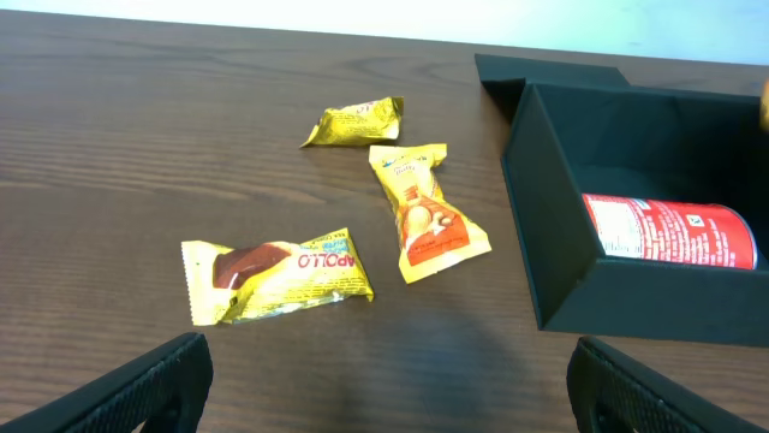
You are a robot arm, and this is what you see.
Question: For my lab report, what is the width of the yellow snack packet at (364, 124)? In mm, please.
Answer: Approximately 37 mm.

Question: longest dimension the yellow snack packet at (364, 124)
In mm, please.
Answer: Approximately 86 mm.

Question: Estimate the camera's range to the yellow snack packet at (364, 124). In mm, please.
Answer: Roughly 359 mm.

